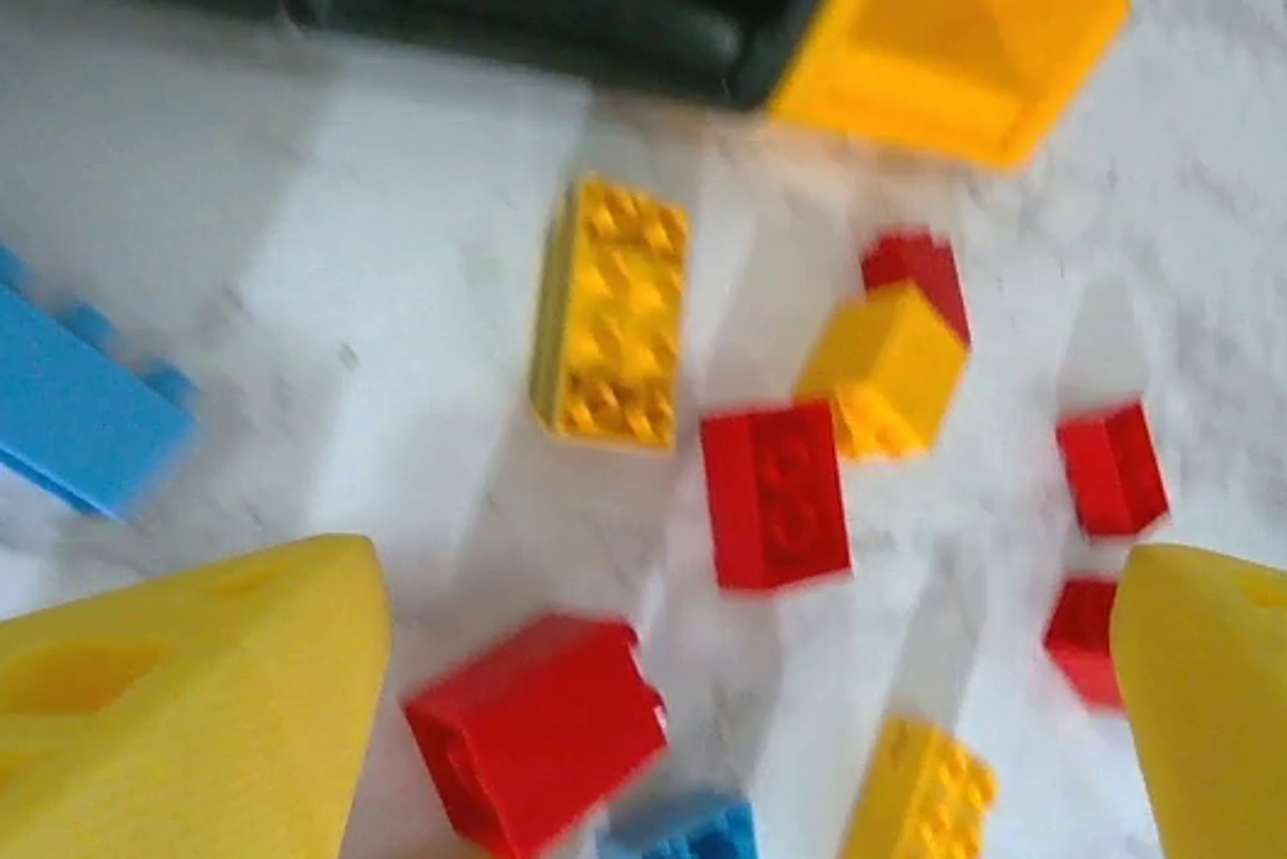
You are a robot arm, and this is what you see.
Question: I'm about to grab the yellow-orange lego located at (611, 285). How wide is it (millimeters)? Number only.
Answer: 35

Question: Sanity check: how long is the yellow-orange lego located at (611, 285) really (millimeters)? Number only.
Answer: 62

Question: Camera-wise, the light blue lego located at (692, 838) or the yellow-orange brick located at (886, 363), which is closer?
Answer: light blue lego

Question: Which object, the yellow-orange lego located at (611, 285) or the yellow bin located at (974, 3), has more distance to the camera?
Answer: yellow bin

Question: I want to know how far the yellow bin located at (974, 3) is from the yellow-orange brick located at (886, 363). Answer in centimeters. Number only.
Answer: 15.2

